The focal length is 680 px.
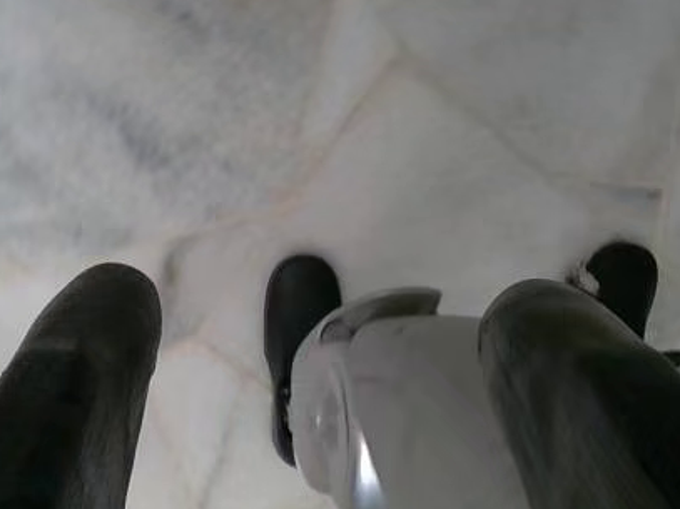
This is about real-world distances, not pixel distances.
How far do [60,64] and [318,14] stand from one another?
0.755 feet

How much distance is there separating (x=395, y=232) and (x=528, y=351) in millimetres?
543

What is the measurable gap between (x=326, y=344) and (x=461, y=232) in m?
0.34

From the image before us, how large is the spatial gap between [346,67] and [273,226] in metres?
0.15

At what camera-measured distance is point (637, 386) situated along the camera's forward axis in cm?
7.4

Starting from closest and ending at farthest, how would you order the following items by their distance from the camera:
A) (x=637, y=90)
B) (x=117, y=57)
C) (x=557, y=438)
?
(x=557, y=438)
(x=117, y=57)
(x=637, y=90)

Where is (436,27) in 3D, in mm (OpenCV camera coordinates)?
(84, -200, 620)

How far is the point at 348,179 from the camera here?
621mm

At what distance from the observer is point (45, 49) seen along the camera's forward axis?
0.58m

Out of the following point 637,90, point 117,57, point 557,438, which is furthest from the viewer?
point 637,90

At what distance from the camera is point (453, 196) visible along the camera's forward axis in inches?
25.07

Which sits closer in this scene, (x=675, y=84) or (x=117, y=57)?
(x=117, y=57)

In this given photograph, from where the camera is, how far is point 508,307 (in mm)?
101

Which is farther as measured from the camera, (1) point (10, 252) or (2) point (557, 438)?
(1) point (10, 252)

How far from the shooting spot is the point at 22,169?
1.930 ft

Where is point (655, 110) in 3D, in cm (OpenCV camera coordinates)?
(28.6, -13.0, 65.6)

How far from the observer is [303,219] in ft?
2.03

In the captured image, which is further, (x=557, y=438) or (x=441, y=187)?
(x=441, y=187)

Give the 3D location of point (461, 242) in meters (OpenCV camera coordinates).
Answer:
(0.111, -0.009, 0.642)

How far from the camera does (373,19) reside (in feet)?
2.01

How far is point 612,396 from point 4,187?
61.6cm

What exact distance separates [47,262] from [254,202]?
0.647 feet

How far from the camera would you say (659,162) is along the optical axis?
2.168 feet
